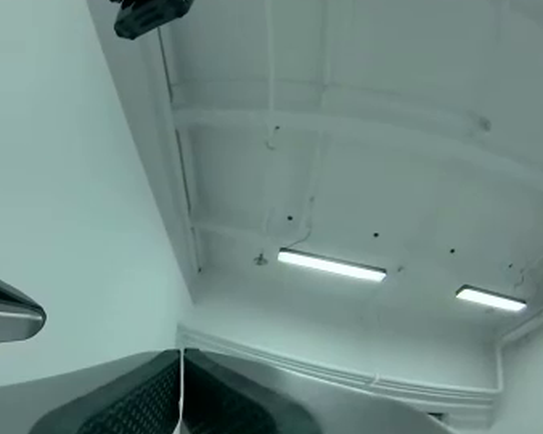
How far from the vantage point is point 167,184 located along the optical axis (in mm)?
2566

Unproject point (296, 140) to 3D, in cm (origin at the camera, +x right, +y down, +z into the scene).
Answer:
(26.7, -75.6, 249.3)

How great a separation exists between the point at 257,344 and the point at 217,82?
328.7cm

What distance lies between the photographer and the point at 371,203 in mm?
2869

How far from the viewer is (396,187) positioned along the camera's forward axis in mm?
2679

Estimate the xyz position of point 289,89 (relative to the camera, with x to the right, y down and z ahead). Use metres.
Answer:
(0.214, -1.134, 2.148)

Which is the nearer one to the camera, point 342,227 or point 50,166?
point 50,166

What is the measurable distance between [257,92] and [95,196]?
1718mm

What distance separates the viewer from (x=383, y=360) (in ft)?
10.733

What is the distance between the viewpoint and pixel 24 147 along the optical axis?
64.9 centimetres

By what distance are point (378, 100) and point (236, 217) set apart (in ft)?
6.938

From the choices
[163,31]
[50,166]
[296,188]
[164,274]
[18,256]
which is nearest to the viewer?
[18,256]

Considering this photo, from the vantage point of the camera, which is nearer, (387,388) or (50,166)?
(50,166)

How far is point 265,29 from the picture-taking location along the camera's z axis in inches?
71.88

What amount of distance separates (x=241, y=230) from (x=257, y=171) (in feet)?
2.728

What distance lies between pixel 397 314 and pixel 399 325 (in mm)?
180

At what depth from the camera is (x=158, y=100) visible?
2048mm

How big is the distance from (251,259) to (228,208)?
38.11 inches

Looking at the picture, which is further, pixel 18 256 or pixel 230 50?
pixel 230 50

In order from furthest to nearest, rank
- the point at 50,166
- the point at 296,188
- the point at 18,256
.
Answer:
the point at 296,188 > the point at 50,166 > the point at 18,256

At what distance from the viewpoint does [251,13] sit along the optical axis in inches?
68.47

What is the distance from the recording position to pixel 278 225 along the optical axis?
10.839ft

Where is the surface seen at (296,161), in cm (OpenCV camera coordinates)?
(27.3, -58.0, 265.5)
